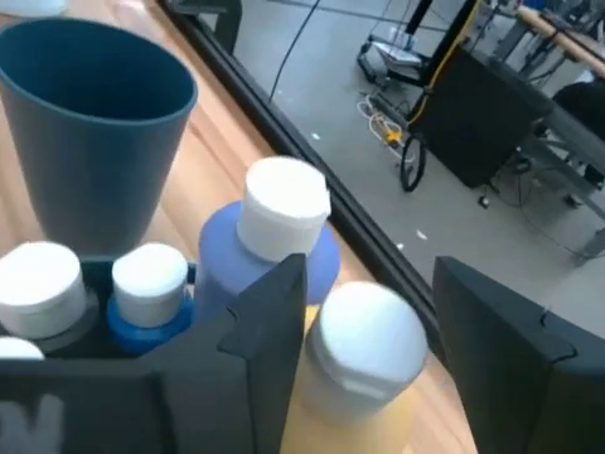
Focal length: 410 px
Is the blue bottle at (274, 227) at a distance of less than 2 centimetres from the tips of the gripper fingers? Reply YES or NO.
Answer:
NO
